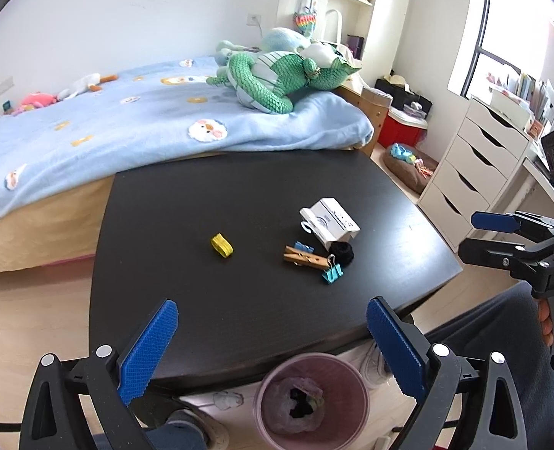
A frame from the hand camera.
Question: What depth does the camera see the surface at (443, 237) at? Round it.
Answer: 98cm

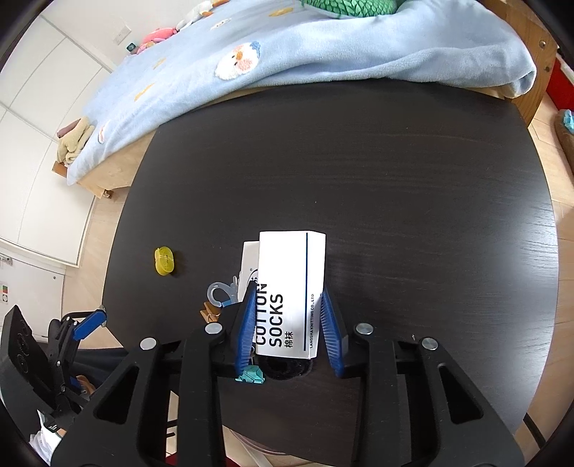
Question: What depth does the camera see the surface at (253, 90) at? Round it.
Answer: 27cm

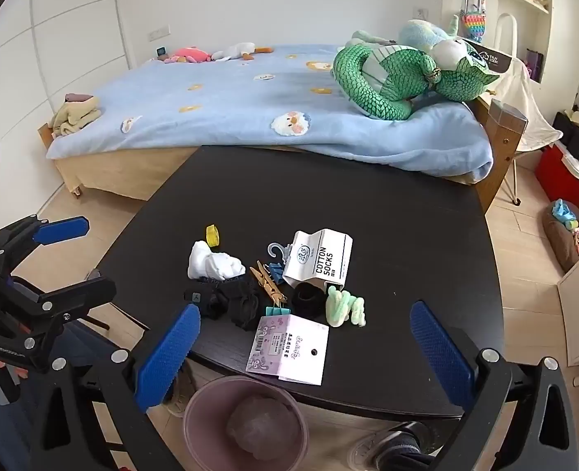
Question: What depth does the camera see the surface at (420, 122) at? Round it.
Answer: 42cm

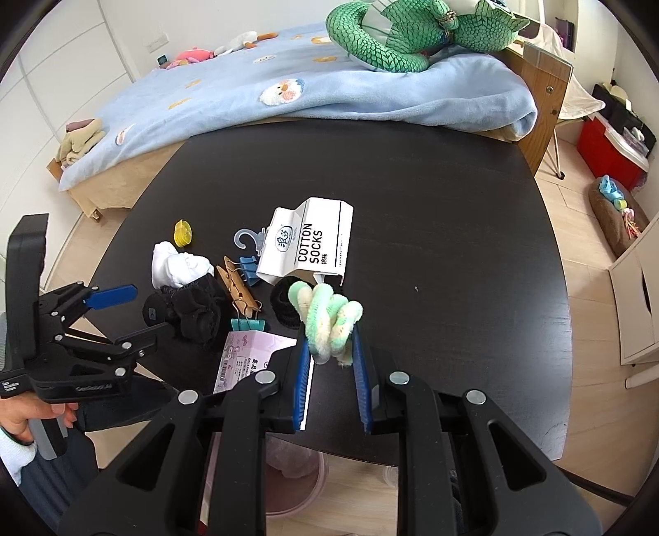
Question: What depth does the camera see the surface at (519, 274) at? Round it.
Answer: 18cm

